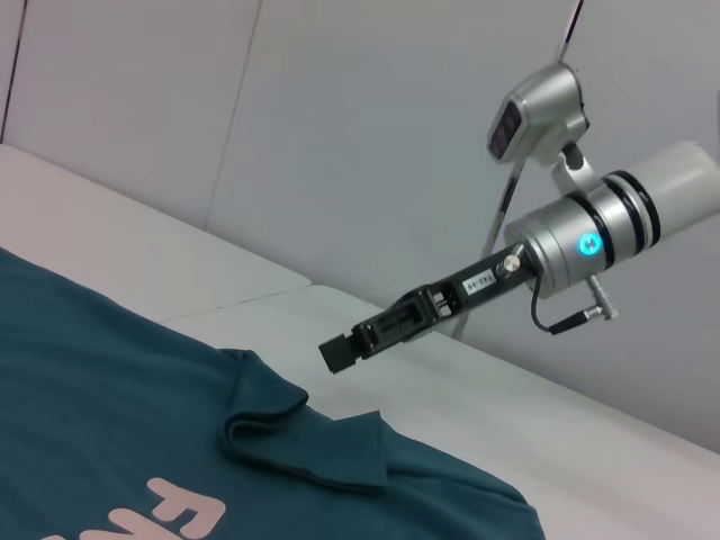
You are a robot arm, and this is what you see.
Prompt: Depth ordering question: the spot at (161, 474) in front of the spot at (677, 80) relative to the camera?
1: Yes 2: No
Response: 1

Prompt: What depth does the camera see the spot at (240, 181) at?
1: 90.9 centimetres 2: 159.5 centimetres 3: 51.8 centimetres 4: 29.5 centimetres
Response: 1

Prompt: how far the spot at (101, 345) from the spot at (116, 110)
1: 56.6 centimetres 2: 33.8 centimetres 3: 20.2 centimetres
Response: 1

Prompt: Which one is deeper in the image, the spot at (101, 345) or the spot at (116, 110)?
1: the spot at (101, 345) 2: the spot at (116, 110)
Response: 2

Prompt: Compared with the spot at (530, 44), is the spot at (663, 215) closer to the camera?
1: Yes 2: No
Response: 1

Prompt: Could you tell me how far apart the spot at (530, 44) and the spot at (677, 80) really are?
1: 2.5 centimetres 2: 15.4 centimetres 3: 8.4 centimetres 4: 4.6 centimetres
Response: 2

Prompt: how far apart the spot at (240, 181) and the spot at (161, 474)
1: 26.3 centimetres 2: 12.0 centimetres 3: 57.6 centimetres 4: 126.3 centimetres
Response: 3

